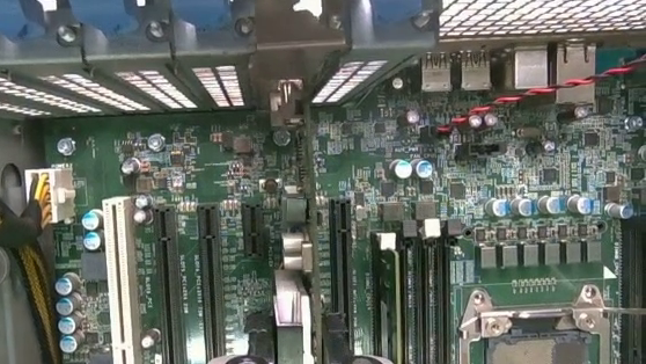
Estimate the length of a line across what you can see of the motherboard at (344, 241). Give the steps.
Physical size: about 27.5 cm
Endpoints: (54, 231), (622, 252)
Size in pixels = sqrt((622 - 54)^2 + (252 - 231)^2) = 568 px
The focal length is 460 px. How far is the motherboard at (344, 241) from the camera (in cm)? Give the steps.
Distance = focal length * physical size / size in pixels = 460 * 27.5 / 568 = 22.3 cm
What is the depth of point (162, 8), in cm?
10.2
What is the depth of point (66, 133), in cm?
21.1
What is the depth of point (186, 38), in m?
0.104
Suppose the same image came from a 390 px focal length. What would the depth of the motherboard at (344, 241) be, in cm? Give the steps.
Distance = focal length * physical size / size in pixels = 390 * 27.5 / 568 = 18.9 cm
